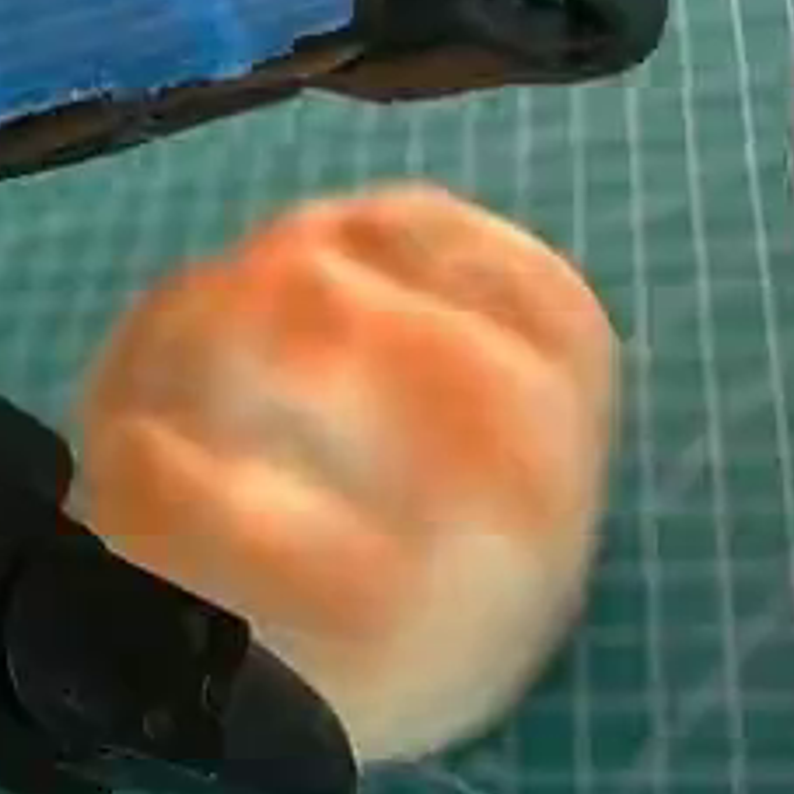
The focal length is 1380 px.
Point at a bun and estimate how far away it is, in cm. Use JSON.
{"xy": [348, 421], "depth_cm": 15.2}
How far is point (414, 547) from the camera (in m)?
0.149
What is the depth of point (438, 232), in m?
0.167
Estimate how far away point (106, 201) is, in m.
0.260
